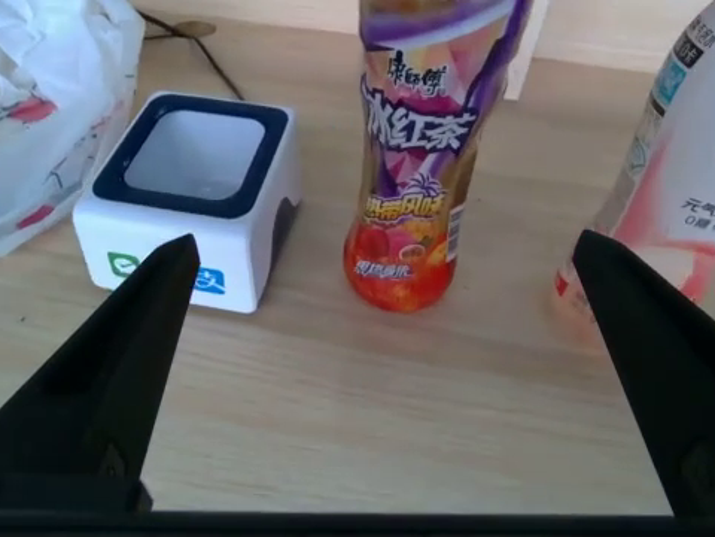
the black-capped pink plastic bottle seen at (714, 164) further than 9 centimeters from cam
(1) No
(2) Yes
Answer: 2
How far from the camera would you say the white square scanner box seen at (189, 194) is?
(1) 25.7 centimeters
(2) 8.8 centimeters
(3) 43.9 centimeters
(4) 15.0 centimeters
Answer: 1
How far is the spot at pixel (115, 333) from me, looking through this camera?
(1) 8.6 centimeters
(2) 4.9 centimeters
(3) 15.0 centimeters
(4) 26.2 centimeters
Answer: 1
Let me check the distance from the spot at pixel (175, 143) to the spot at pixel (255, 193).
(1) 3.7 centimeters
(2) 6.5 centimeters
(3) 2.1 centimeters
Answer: 2
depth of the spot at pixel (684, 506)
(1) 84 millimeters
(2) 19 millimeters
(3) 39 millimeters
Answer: 1
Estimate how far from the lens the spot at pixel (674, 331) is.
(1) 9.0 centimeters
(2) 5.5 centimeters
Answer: 1
